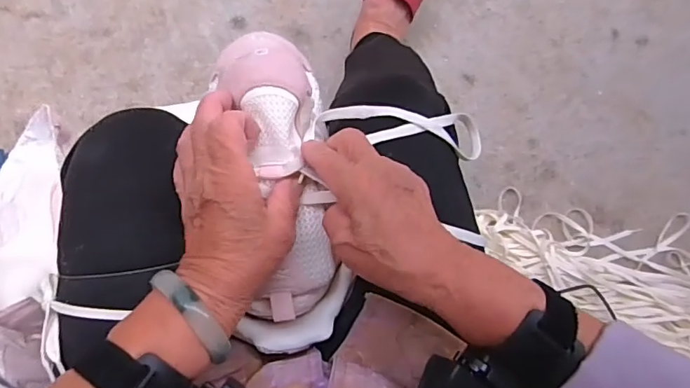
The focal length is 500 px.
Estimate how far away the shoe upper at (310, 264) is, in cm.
36.3
